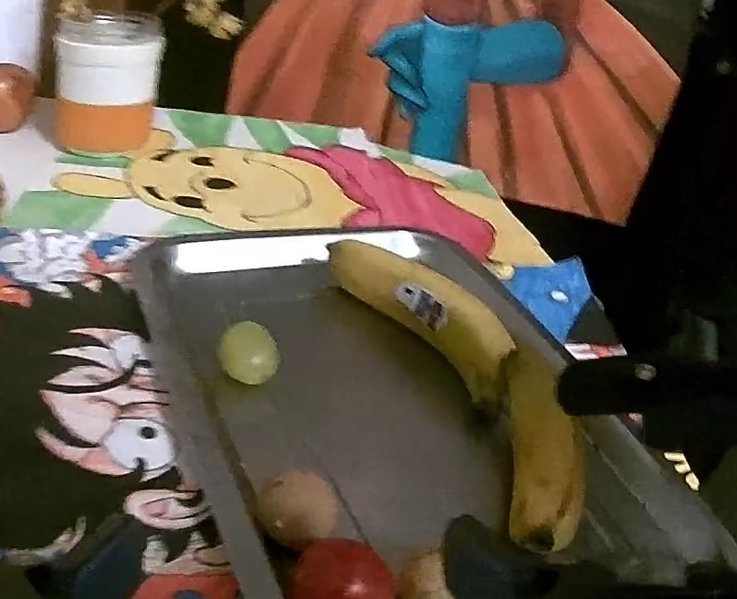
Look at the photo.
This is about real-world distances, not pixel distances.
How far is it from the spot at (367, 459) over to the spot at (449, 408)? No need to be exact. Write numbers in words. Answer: six centimetres
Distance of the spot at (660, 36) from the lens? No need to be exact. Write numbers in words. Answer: eighty-three centimetres
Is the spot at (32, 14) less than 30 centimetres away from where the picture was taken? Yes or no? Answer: no
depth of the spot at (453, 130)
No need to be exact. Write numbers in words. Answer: eighty-seven centimetres
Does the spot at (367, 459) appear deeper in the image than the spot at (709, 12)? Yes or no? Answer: no
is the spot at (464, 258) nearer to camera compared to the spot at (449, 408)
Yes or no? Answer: no
